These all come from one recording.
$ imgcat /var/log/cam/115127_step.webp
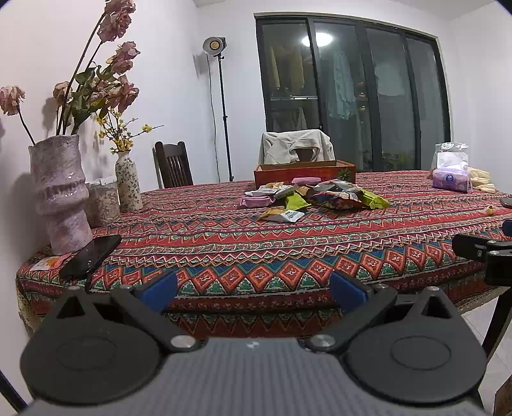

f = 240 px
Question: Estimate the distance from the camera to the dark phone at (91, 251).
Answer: Looks like 368mm.

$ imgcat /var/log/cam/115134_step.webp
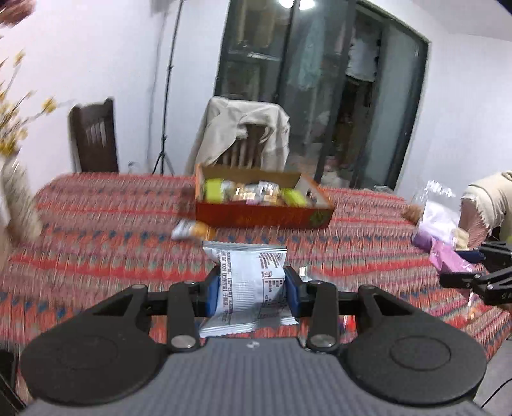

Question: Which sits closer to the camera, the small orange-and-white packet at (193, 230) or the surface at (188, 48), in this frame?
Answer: Going with the small orange-and-white packet at (193, 230).

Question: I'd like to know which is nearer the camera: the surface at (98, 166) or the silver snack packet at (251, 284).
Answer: Pretty sure it's the silver snack packet at (251, 284).

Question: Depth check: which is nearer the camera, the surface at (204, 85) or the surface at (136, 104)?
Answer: The surface at (136, 104) is the nearer one.

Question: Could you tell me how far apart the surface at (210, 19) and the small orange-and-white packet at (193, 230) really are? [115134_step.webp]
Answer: About 1849mm apart.

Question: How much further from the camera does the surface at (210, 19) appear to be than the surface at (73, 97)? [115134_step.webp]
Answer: by 799mm

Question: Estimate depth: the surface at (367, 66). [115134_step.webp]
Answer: Around 2413mm.

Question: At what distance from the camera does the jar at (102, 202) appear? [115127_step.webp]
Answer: 548mm, roughly.

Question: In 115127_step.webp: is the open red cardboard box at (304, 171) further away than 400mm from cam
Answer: yes

